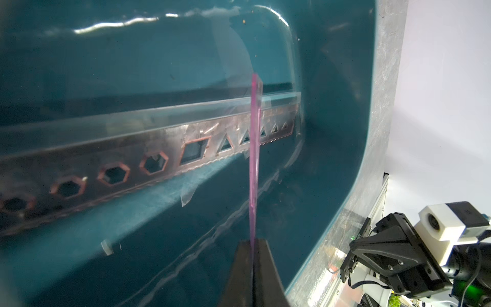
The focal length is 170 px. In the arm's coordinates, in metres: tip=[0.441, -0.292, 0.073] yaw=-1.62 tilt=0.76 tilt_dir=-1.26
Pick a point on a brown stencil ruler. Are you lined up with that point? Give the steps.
Brown stencil ruler: pixel (148, 164)
Going straight down, the gripper lands at: (206, 213)
Gap right in the picture ≈ -0.034 m
Gap up in the picture ≈ 0.042 m
Picture right, in the arm's axes = (cos(yaw), sin(yaw)) = (cos(-1.62), sin(-1.62)) = (-0.049, -0.999)
Picture up, in the arm's axes = (-sin(yaw), cos(yaw)) = (0.999, -0.049)
Move = gap right × picture right + gap up × picture up = -0.034 × (-0.049, -0.999) + 0.042 × (0.999, -0.049) = (0.044, 0.032) m
Goal = tip + move = (0.441, -0.292) + (0.044, 0.032) = (0.485, -0.260) m
Distance to move = √(0.044² + 0.032²) = 0.054 m
Lined up (within 0.02 m)? 0.054 ≥ 0.02, so no
